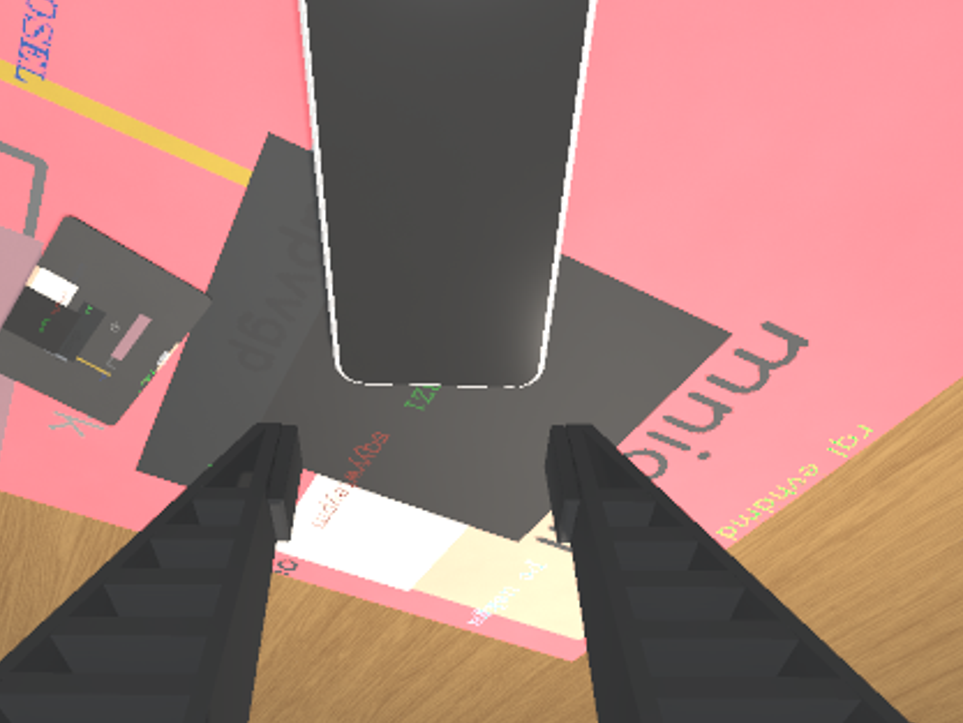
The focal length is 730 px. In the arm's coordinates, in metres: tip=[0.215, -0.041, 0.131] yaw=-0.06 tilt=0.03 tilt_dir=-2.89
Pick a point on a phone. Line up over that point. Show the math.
Phone: at (444, 130)
Spot straight below the gripper: (437, 121)
Gap right in the image: about 0.002 m
Gap up in the image: about -0.003 m
Image right, in the arm's axes = (cos(yaw), sin(yaw)) = (cos(-0.06), sin(-0.06)) = (0.998, -0.060)
Image up, in the arm's axes = (-sin(yaw), cos(yaw)) = (0.060, 0.998)
Move = gap right * image right + gap up * image up = 0.002 * (0.998, -0.060) + (-0.003) * (0.060, 0.998) = (0.002, -0.003) m
Goal = tip + move = (0.215, -0.041) + (0.002, -0.003) = (0.217, -0.044) m
Distance to move = sqrt(0.002^2 + (-0.003)^2) = 0.004 m
Lined up already (within 0.02 m)? 0.004 < 0.02, so yes
